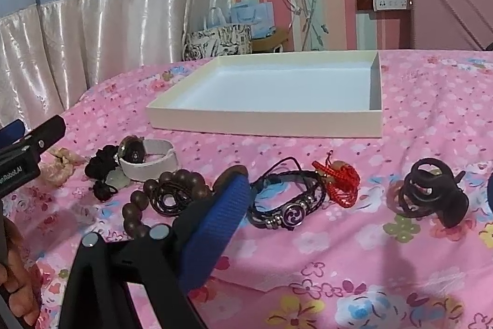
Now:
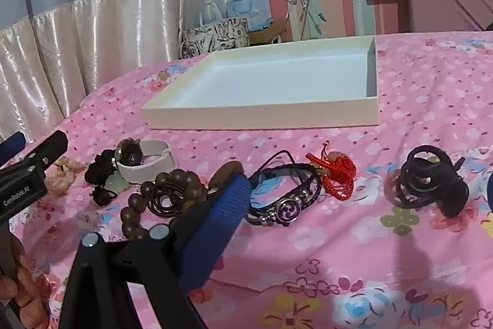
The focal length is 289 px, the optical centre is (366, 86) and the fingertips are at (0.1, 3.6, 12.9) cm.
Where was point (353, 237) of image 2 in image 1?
[357, 243]
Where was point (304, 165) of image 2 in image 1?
[309, 172]
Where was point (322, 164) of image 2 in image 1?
[328, 172]
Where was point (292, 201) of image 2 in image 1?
[298, 207]
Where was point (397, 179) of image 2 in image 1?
[400, 189]
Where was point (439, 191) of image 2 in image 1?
[440, 201]
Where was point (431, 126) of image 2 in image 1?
[432, 141]
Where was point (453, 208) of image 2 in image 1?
[453, 219]
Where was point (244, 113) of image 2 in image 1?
[247, 118]
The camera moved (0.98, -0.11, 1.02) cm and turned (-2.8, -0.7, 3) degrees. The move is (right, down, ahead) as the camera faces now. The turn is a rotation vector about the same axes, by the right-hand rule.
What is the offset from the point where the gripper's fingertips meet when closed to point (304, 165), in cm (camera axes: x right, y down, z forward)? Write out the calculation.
Match in image 1: (309, 172)
Lens distortion: small
Without the rotation = (309, 172) rotated by (2.8, 0.7, -3) degrees = (318, 159)
Shift in x = 318 - 304 = 14 px
Pixels from centre = 318 - 366 = -48 px
Depth = (focal length * move right - pixels from centre * move ahead) / shift = (289 * 0.98 - (-48) * 1.02) / 14 = (283.22 - (-48.96)) / 14 = 332.18 / 14 = 23.7 cm
Right of the camera ~ -5.3 cm
Down from the camera ~ 6.7 cm
From the fingertips = (right, down, depth) - fingertips = (-5.3, 6.7, 23.7) - (0.1, 3.6, 12.9) = (-5.4, 3.1, 10.8) cm
Would the fingertips close on that exact spot? no
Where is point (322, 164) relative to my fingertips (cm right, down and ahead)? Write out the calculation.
Match in image 1: (328, 172)
Lens distortion: small
Without the rotation = (328, 172) rotated by (2.8, 0.7, -3) degrees = (336, 158)
Shift in x = 336 - 322 = 14 px
Pixels from centre = 336 - 366 = -30 px
Depth = (focal length * move right - pixels from centre * move ahead) / shift = (289 * 0.98 - (-30) * 1.02) / 14 = (283.22 - (-30.6)) / 14 = 313.82 / 14 = 22.4 cm
Right of the camera ~ -3.5 cm
Down from the camera ~ 6.3 cm
From the fingertips = (right, down, depth) - fingertips = (-3.5, 6.3, 22.4) - (0.1, 3.6, 12.9) = (-3.6, 2.7, 9.5) cm
Would the fingertips close on that exact spot? no
